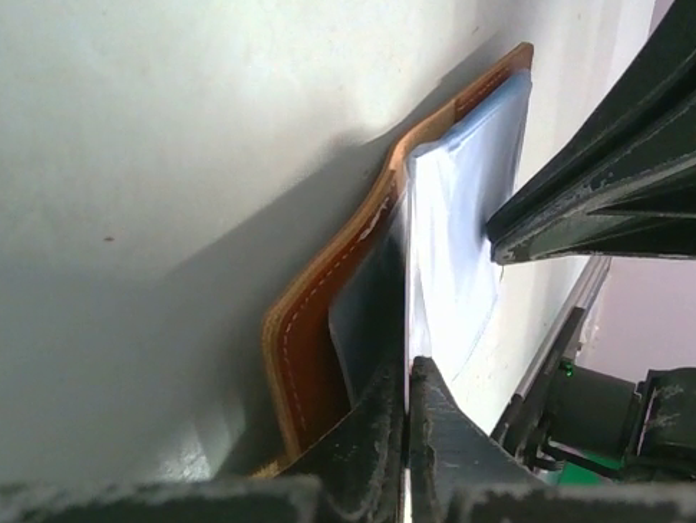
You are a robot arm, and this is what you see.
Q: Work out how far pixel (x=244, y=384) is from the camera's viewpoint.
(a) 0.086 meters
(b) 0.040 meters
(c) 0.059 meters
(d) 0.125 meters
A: d
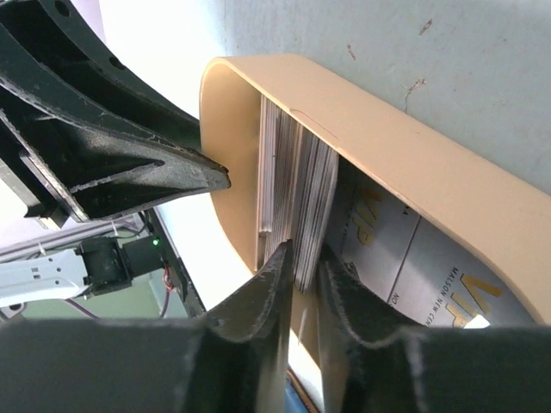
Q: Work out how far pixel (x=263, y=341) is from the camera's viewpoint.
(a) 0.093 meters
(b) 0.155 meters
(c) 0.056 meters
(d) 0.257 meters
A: c
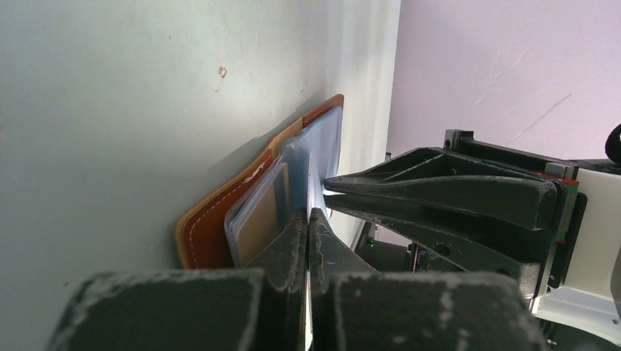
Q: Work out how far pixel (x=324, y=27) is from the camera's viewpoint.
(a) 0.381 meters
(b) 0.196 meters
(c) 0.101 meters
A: b
